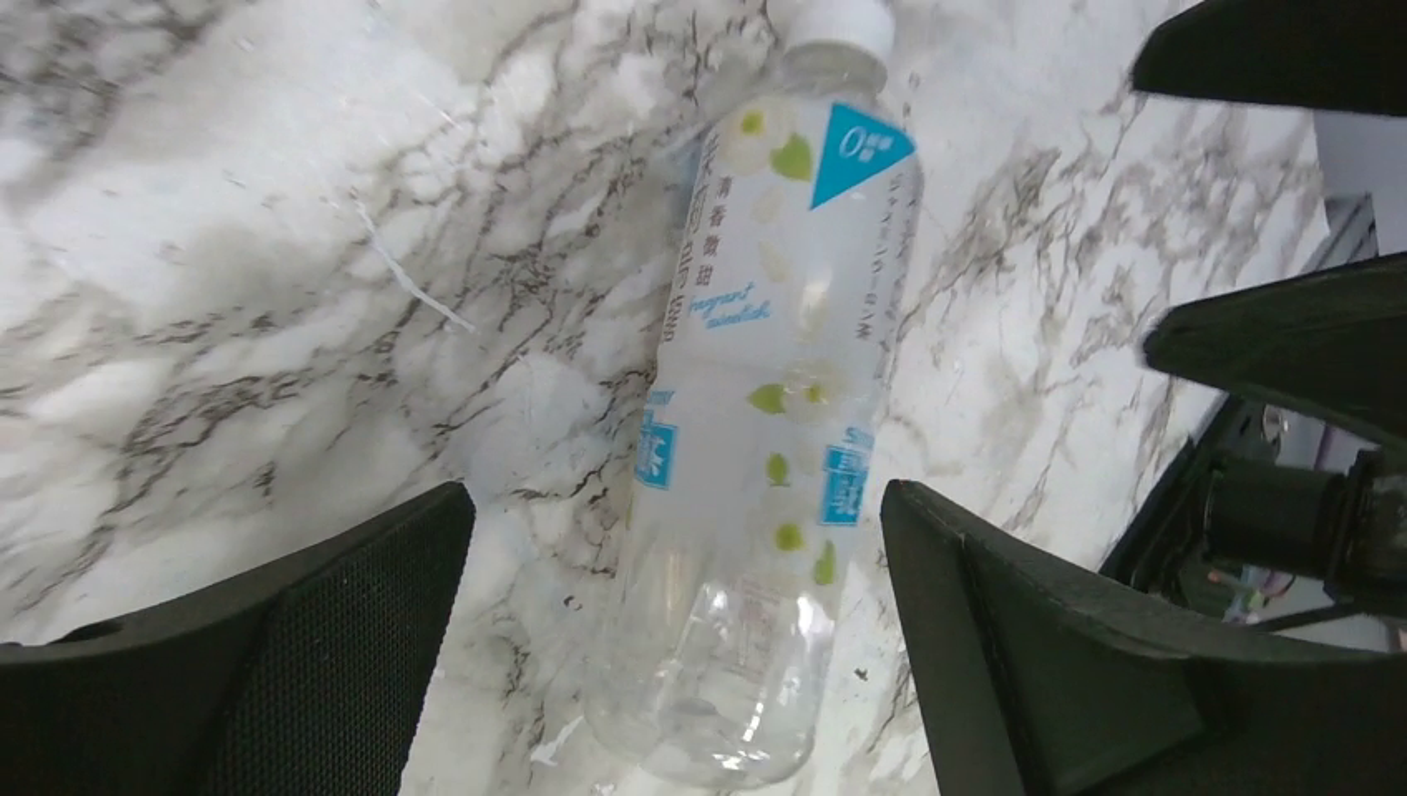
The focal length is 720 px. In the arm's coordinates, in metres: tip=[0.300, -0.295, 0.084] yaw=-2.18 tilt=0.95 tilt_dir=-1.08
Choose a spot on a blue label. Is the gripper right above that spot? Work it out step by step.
Blue label: pixel (657, 435)
Going straight down, the gripper lands at: (556, 459)
Gap right in the picture ≈ 0.014 m
Gap up in the picture ≈ 0.010 m
Picture right, in the arm's axes = (cos(yaw), sin(yaw)) = (cos(-2.18), sin(-2.18)) = (-0.572, -0.820)
Picture up, in the arm's axes = (-sin(yaw), cos(yaw)) = (0.820, -0.572)
Move = gap right × picture right + gap up × picture up = 0.014 × (-0.572, -0.820) + 0.010 × (0.820, -0.572) = (0.000, -0.017) m
New position = tip + move = (0.300, -0.295) + (0.000, -0.017) = (0.300, -0.312) m
Distance to move = √(0.000² + (-0.017)²) = 0.017 m
Lined up (within 0.02 m)? 0.017 < 0.02, so yes
